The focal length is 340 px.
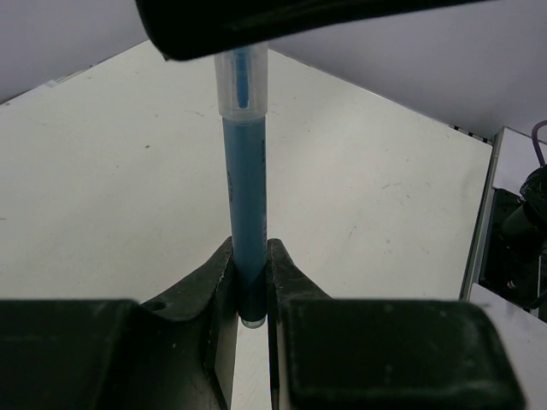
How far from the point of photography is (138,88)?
0.586 m

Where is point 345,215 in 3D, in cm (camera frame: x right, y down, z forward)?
(11.2, 1.1, 47.8)

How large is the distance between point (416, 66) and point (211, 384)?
2.407 ft

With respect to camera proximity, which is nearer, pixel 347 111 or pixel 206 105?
pixel 206 105

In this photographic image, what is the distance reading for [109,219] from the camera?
0.422 m

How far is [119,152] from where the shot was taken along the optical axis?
49.1 centimetres

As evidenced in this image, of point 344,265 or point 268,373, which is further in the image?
point 344,265

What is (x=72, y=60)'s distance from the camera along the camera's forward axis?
0.607 m

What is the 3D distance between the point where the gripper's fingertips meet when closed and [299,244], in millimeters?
294

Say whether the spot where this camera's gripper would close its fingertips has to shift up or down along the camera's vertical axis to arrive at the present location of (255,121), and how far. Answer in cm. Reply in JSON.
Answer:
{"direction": "up", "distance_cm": 3.8}

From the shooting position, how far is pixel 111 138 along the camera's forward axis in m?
0.506

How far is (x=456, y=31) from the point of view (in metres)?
0.588

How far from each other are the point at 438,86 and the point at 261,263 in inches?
27.57

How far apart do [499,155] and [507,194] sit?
0.106m

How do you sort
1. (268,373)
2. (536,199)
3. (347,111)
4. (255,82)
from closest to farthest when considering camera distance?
(255,82) < (268,373) < (536,199) < (347,111)

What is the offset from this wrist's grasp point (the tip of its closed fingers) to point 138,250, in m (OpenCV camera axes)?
(-0.149, 0.034, 0.253)

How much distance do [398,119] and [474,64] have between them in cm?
16.3

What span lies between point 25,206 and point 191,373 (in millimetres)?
459

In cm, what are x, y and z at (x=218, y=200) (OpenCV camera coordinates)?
(-6.7, -1.1, 46.3)

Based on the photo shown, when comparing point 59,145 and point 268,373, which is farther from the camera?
point 59,145

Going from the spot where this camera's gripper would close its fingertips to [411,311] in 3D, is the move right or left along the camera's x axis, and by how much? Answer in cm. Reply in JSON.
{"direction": "right", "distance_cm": 2.0}

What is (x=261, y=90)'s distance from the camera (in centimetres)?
7.9

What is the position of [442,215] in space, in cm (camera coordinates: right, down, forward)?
(26.4, 1.1, 50.2)

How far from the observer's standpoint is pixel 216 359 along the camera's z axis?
0.078 metres

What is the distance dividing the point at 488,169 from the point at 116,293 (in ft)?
2.052

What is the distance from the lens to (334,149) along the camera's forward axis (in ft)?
1.834

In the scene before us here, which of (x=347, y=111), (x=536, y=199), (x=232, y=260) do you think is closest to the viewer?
(x=232, y=260)
